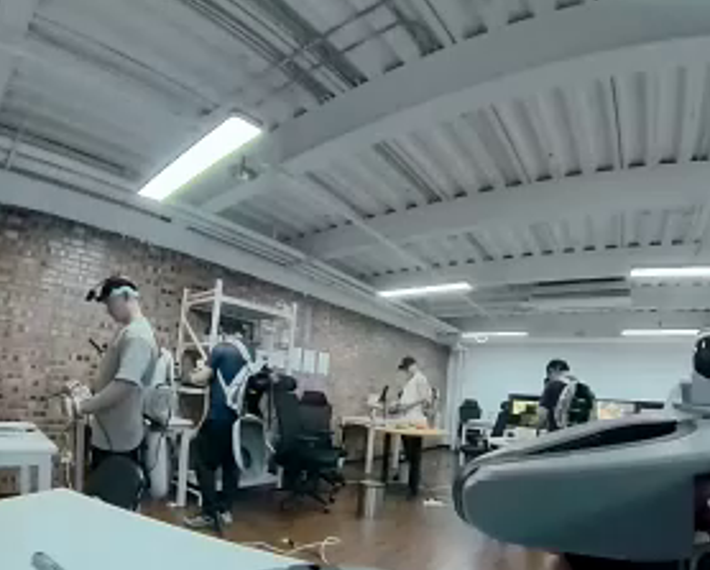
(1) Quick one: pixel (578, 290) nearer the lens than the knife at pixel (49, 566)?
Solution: No.
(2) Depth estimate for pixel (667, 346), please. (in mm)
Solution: Around 4449 millimetres.
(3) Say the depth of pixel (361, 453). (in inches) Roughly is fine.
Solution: Around 203 inches.
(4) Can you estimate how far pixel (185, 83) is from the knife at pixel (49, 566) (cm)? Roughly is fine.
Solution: Around 261 centimetres.
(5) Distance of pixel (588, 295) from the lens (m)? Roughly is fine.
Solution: Around 4.98 metres.
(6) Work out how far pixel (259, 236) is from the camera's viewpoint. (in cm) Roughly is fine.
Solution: Around 374 centimetres.
